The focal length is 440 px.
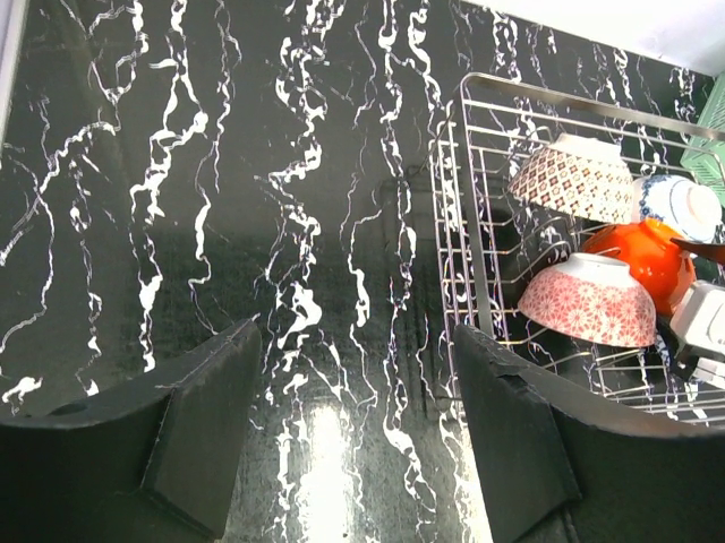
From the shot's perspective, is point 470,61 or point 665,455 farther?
point 470,61

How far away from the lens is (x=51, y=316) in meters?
0.317

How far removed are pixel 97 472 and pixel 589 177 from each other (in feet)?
1.316

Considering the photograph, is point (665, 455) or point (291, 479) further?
point (291, 479)

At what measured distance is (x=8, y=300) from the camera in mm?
310

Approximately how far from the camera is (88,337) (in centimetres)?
32.2

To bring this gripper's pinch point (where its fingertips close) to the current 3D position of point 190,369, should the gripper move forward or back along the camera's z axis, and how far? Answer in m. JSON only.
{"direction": "back", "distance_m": 0.051}

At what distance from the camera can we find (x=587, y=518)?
6.8 cm

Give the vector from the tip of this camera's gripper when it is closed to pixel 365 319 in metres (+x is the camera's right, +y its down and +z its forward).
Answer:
(0.003, 0.021, 0.252)

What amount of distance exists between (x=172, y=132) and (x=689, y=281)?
19.52 inches

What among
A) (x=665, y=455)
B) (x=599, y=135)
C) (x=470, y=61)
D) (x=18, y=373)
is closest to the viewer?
(x=665, y=455)

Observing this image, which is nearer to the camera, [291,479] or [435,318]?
[291,479]

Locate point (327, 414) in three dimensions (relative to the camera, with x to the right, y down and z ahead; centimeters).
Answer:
(-3.0, 11.6, 36.7)

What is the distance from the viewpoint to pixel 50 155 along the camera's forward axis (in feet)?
1.133

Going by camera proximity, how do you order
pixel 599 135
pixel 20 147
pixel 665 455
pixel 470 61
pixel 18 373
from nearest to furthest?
pixel 665 455 < pixel 18 373 < pixel 20 147 < pixel 470 61 < pixel 599 135

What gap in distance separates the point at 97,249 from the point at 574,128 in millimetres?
565

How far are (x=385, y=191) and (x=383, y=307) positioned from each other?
119mm

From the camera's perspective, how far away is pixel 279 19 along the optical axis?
45.7cm

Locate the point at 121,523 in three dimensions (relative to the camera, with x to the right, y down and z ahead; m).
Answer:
(-0.038, 0.039, 0.068)

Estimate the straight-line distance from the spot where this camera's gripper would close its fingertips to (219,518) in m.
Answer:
0.067

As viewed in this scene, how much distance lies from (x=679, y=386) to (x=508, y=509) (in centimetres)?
54.5

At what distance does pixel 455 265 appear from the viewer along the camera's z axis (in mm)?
451

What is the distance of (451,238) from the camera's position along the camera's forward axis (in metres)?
0.458

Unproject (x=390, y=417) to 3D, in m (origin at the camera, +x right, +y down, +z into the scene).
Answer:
(0.023, 0.125, 0.385)

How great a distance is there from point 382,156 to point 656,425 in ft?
1.366

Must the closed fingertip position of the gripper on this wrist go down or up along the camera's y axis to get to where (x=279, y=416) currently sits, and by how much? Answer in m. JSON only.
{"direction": "down", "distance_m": 0.094}

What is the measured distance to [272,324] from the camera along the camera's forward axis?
37.2cm
